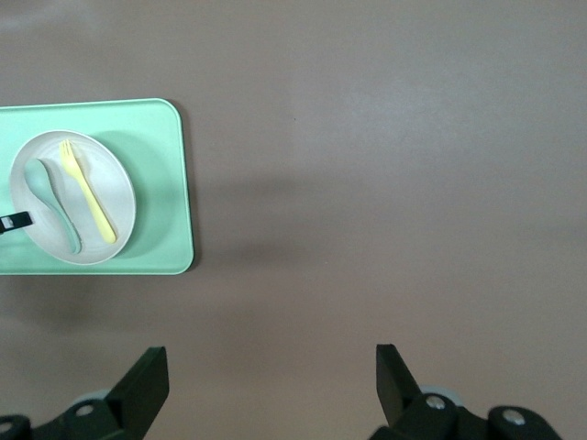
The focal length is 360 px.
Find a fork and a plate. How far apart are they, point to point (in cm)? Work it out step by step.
Fork: pixel (70, 164), depth ≈ 53.9 cm
Plate: pixel (108, 181), depth ≈ 54.2 cm
Difference across the image ≈ 6.3 cm
Depth difference = 54.2 - 53.9 = 0.3 cm
Distance = √(difference across the image² + depth difference²) = √(6.3² + 0.3²) = 6.3 cm
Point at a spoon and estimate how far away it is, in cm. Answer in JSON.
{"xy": [35, 171], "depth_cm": 54.9}
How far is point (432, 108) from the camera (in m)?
0.474
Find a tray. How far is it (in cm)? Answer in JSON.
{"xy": [139, 130], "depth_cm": 52.2}
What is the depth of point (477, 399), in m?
0.555
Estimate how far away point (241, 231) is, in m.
0.539
